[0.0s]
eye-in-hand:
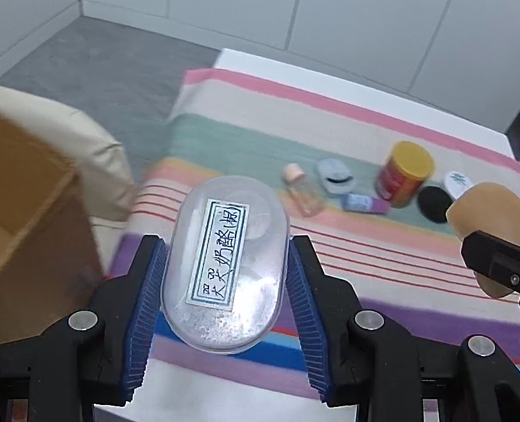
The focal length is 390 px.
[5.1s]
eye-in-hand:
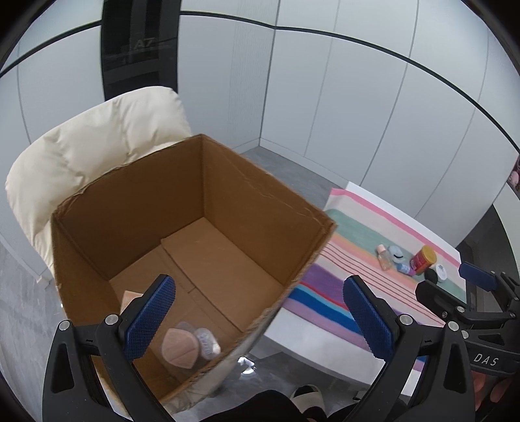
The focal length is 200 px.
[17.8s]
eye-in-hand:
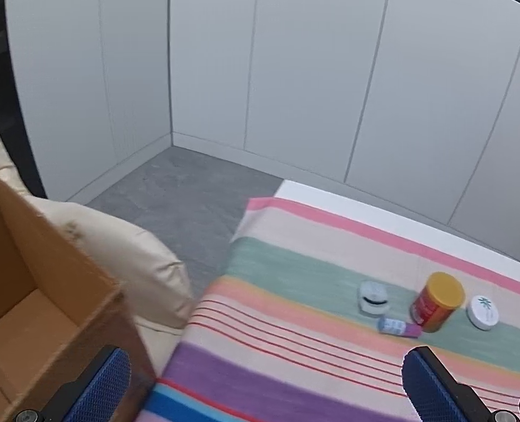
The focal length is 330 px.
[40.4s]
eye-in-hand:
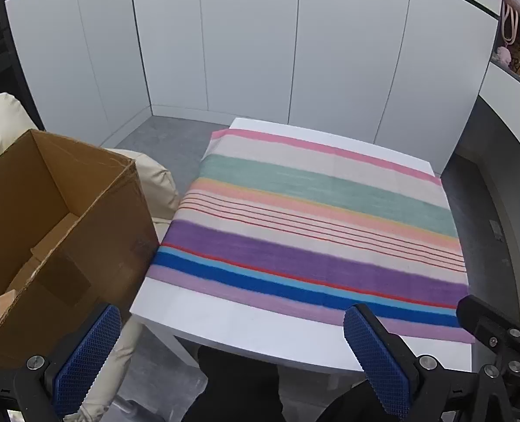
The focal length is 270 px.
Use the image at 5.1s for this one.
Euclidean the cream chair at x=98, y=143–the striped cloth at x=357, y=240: 658 millimetres.
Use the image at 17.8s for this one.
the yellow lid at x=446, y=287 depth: 354 millimetres.
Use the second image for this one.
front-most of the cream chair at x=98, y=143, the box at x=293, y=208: The box.
